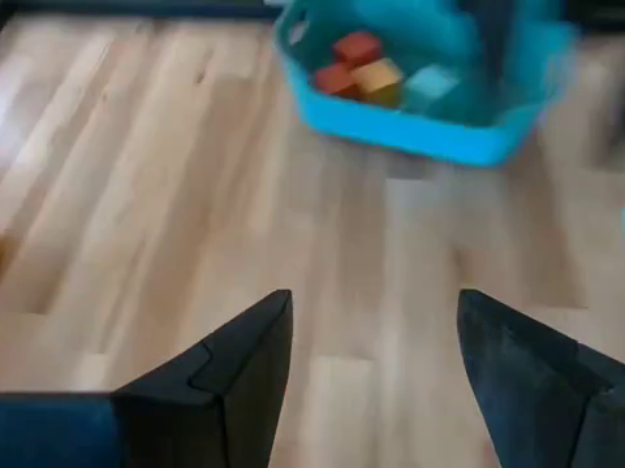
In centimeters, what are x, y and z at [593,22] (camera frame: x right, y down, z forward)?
(28.7, -21.7, 41.0)

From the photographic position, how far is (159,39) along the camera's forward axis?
0.450 meters

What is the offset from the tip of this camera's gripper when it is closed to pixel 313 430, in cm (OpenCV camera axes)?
(-1.7, 9.3, 13.2)

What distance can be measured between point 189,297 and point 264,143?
146 mm

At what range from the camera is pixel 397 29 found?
0.390 m

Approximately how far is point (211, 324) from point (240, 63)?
27.0 centimetres

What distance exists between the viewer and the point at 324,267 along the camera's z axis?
29.6 cm

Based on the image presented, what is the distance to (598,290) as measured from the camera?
27.1 cm

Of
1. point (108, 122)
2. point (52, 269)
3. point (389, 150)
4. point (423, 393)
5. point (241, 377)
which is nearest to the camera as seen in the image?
point (241, 377)

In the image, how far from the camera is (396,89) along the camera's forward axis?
0.349m

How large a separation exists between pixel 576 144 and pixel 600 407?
354mm

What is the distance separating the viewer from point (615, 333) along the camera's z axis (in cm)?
25.5

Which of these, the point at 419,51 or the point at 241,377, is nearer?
the point at 241,377

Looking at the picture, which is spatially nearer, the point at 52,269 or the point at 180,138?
the point at 52,269

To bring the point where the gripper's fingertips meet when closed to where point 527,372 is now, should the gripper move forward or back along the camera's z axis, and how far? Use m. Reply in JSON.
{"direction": "back", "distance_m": 0.036}

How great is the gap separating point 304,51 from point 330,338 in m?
0.235

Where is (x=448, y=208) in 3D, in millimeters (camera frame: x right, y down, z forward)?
(104, -19, 315)

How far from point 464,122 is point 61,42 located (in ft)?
1.369

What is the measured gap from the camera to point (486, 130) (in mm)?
284

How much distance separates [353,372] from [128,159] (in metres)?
0.255

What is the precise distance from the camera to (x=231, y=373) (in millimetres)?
64

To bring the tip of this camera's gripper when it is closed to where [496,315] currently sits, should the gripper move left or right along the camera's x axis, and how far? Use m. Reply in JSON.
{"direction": "right", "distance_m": 0.021}

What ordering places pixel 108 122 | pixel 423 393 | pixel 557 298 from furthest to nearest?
pixel 108 122, pixel 557 298, pixel 423 393

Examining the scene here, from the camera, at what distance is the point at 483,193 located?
1.052 feet

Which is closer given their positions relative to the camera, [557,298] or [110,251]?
[557,298]

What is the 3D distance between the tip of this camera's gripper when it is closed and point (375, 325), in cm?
16.8

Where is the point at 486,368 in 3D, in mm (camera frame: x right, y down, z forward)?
(37, 29, 87)
